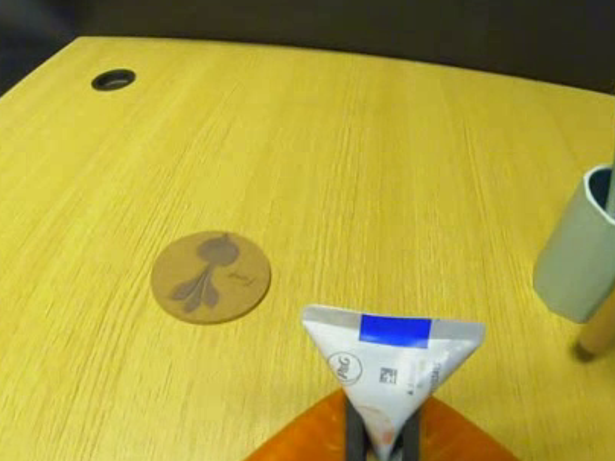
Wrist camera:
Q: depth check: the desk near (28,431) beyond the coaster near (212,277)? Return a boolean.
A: false
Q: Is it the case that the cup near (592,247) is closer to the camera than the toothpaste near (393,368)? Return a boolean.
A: false
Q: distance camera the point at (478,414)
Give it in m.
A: 0.243 meters
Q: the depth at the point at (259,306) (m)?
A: 0.305 meters
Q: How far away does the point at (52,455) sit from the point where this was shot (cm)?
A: 21.7 centimeters
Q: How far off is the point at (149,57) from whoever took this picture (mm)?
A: 567 millimeters
